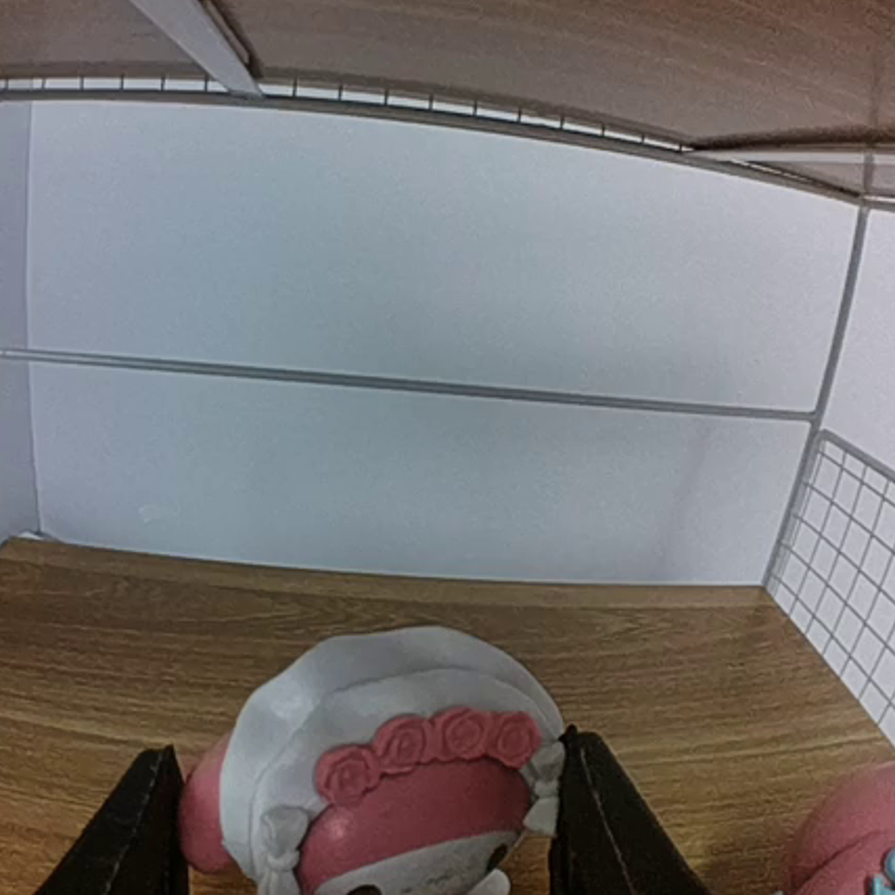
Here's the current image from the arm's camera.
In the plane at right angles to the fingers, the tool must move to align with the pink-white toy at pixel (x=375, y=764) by 0.2 centimeters to the right and 2.1 centimeters up.
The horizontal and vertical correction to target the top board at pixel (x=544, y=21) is 2.9 centimeters to the right and 10.0 centimeters up.
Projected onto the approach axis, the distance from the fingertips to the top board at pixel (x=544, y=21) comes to 5.1 centimeters.
